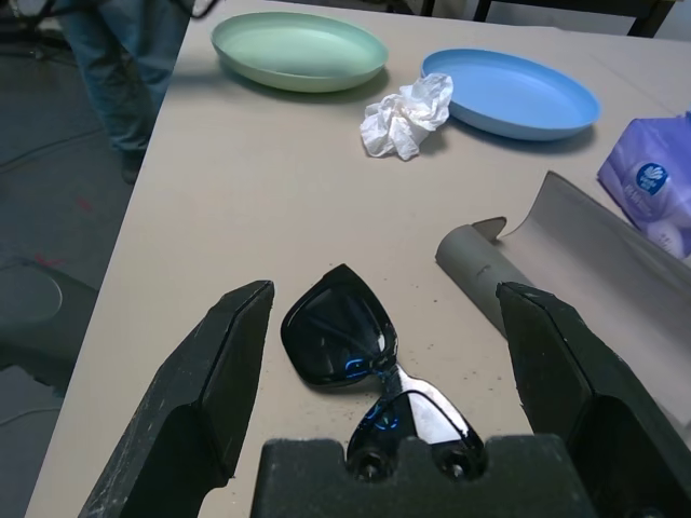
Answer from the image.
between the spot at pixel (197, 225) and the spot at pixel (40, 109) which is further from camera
the spot at pixel (40, 109)

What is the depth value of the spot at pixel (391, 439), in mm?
169 mm

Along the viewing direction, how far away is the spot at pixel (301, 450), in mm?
60 mm

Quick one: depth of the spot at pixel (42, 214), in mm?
1149 mm

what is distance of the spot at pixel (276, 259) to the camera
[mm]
251 mm

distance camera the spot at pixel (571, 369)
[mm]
82 mm

